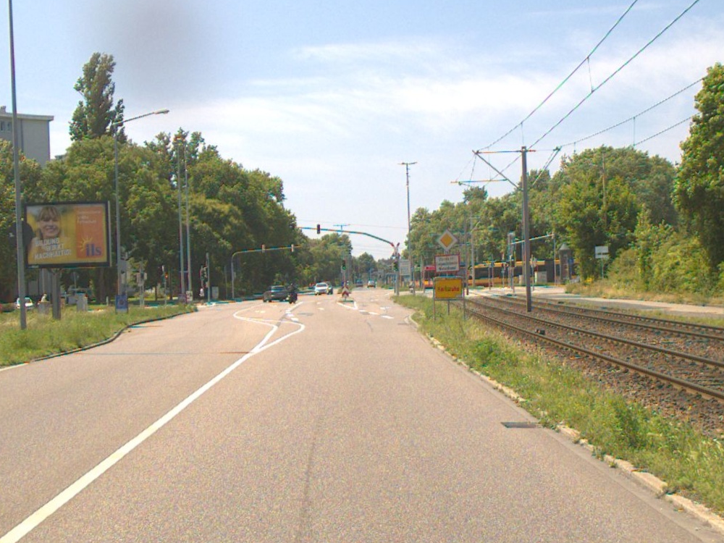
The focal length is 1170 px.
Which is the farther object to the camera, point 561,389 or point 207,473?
point 561,389

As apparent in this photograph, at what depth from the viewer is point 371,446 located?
1154 centimetres

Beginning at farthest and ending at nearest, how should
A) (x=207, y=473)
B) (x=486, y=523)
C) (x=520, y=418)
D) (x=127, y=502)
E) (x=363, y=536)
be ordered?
(x=520, y=418) → (x=207, y=473) → (x=127, y=502) → (x=486, y=523) → (x=363, y=536)

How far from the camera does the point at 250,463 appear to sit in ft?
34.1

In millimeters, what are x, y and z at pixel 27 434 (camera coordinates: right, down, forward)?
(-3553, 1649, 12424)

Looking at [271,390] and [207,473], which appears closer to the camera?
[207,473]

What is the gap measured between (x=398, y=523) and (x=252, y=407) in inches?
295

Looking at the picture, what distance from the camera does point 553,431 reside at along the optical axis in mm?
12713

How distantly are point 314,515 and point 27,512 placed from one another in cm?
199

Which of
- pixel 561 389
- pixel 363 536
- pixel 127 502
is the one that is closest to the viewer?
pixel 363 536

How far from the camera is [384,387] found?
703 inches

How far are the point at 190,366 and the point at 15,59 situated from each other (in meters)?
10.2

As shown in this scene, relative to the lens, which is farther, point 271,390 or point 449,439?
point 271,390

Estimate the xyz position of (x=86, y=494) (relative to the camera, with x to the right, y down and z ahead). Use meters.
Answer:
(-2.06, 1.59, 8.75)

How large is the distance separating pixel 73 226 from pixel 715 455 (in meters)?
45.2

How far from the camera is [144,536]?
7.28 m

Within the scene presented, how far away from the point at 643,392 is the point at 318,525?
9397 mm

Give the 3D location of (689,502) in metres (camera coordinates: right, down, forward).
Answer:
(2.33, 1.57, 8.31)

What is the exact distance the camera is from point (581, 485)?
9.19 metres

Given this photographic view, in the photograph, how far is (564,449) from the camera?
11.2 metres

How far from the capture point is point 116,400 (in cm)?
1585

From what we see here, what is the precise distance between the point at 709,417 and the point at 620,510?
17.6ft

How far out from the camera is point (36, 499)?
335 inches
